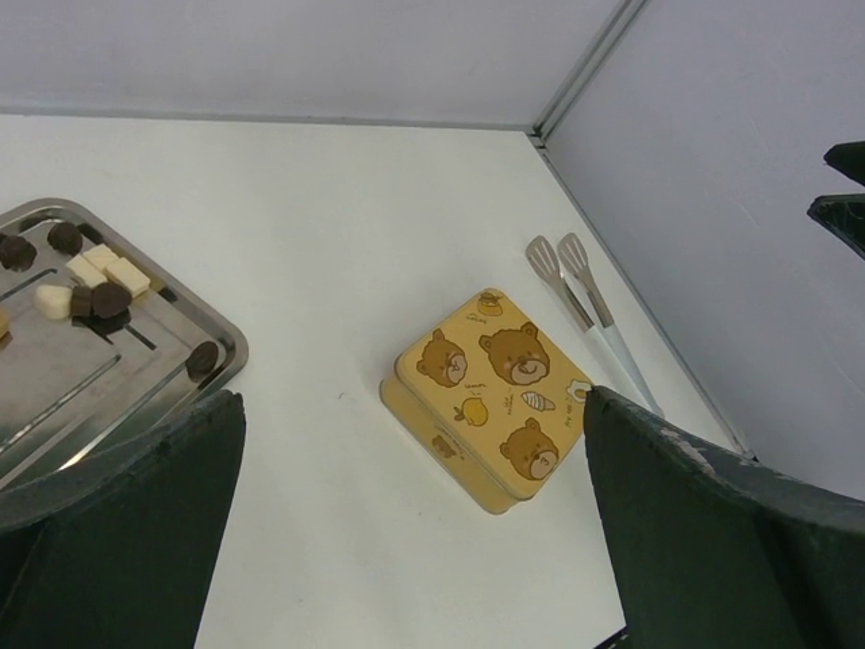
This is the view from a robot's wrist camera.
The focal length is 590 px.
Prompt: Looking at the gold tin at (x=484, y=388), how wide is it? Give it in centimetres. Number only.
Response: 17.9

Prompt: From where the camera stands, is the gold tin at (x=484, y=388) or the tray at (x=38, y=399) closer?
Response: tray

